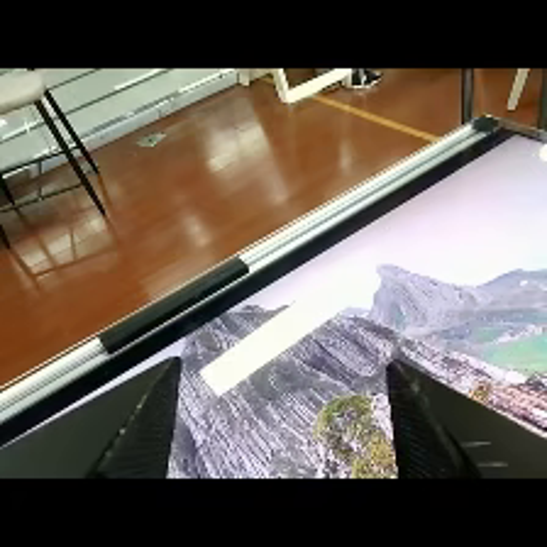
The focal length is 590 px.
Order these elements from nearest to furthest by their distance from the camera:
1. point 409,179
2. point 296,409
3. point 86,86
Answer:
1. point 296,409
2. point 409,179
3. point 86,86

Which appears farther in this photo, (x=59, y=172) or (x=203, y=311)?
(x=59, y=172)

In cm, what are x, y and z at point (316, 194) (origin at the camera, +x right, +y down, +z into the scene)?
(24.6, -37.0, 249.9)

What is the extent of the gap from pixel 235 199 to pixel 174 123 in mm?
1045

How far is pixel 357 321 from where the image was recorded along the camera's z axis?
0.87 m

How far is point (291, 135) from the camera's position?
2.97 metres

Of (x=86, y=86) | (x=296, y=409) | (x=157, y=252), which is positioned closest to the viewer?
(x=296, y=409)

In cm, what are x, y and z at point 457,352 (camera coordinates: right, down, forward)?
(26.5, 9.6, 77.7)

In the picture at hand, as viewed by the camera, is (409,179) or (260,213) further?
(260,213)

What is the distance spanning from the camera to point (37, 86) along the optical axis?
2.24m

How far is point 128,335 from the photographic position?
930 millimetres

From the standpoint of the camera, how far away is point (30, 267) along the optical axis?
100.86 inches

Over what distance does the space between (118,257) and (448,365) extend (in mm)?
1905

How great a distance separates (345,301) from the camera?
916mm

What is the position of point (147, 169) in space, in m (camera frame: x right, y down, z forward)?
(-0.573, -0.576, 3.033)

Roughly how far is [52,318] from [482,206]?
1721 mm

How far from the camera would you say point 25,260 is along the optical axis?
103.38 inches

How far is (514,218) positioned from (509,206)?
0.116 ft

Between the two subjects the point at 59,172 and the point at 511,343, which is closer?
the point at 511,343

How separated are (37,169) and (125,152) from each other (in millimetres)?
502

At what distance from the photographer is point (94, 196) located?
2.64 metres

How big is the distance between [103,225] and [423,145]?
1492 mm

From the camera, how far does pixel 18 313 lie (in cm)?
232.6
